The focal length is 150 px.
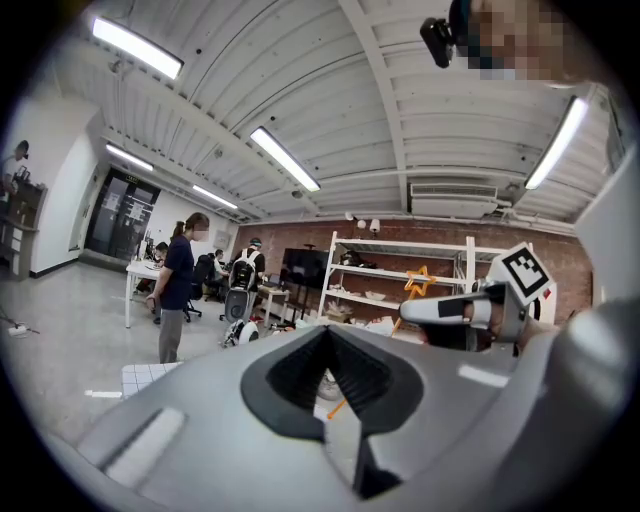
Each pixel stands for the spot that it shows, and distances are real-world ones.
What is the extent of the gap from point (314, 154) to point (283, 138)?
0.496 meters

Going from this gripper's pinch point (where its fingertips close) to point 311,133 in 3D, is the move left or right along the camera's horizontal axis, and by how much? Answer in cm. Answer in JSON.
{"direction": "left", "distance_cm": 14.5}

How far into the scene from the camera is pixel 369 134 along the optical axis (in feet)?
4.790

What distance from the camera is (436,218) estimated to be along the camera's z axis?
2202mm

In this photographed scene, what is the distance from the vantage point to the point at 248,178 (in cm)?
279.6

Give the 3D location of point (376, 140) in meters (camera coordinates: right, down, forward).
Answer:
(0.660, -1.399, 1.522)

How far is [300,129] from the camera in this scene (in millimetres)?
1555

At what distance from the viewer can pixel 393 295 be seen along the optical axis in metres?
2.396

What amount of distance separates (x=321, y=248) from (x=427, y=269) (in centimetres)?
213.8

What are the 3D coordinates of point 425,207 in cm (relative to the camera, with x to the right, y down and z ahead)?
(165.4, -76.2, 208.6)

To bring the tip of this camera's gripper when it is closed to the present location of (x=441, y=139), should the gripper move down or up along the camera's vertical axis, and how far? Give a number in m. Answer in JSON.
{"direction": "up", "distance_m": 1.359}

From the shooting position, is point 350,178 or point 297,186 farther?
point 297,186

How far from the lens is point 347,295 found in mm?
2173

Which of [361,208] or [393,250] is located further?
[361,208]

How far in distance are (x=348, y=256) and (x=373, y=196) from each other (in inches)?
52.19

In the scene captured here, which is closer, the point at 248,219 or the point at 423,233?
the point at 423,233

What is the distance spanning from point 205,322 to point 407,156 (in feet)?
13.069

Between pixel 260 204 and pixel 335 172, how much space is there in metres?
2.655

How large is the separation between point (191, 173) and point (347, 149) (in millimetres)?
3533

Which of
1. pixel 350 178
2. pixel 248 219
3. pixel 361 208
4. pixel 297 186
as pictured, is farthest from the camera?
pixel 248 219

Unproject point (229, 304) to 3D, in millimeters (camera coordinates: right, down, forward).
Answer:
(-1268, 680, 1818)

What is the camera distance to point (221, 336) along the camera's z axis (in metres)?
1.870

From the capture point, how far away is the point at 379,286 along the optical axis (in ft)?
8.351

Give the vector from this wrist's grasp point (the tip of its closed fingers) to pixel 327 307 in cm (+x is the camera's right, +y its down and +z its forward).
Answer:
(9.0, 94.0, 263.7)

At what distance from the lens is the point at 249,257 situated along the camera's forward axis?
2.047 metres

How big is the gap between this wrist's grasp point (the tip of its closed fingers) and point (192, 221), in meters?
1.491

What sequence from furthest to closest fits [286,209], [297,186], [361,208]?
[286,209]
[361,208]
[297,186]
